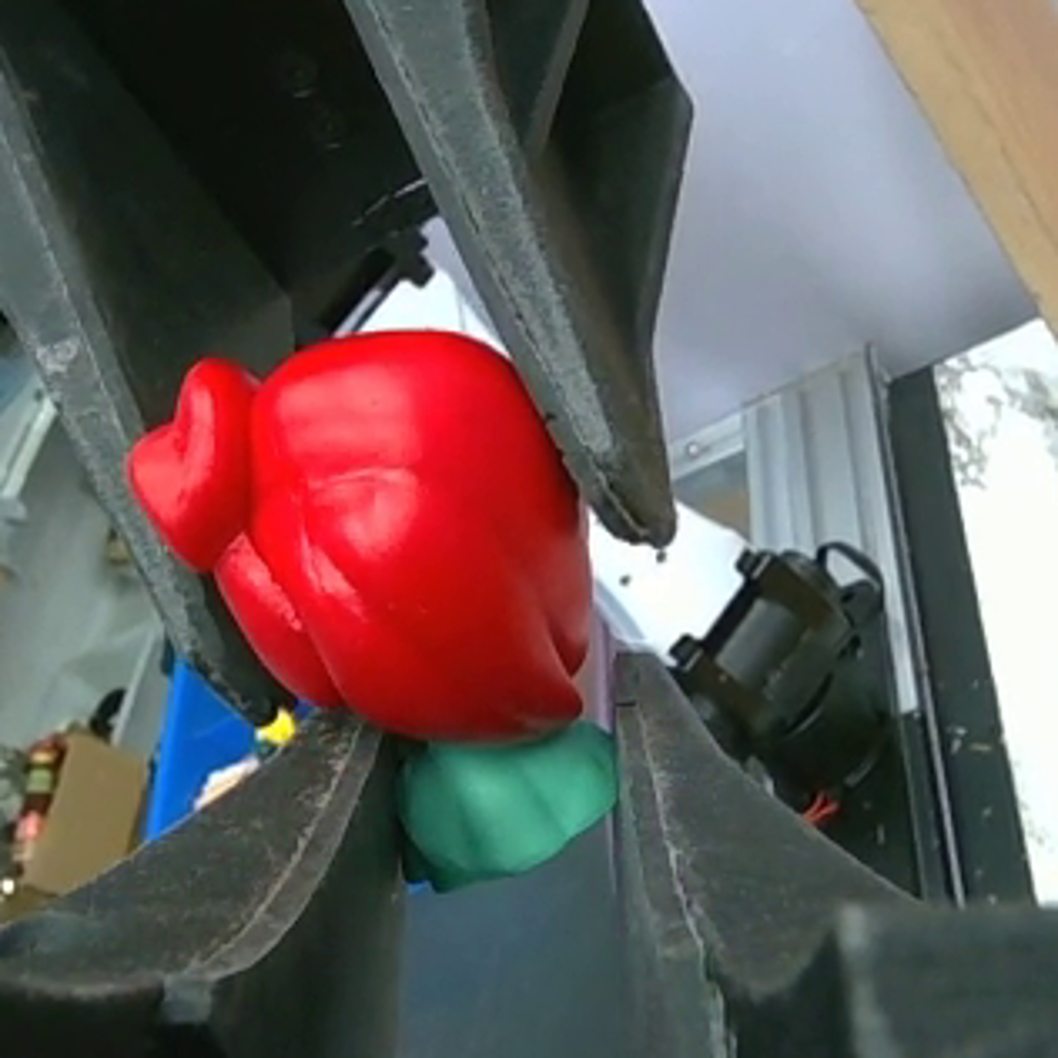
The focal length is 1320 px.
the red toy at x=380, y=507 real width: 0.035 meters
